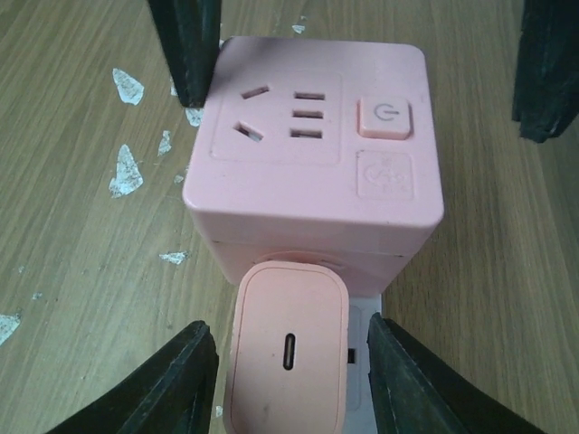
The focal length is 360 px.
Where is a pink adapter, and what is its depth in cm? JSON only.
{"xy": [312, 192], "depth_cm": 7.9}
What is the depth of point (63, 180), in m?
0.194
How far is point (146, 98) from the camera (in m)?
0.217
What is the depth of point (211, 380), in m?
0.090
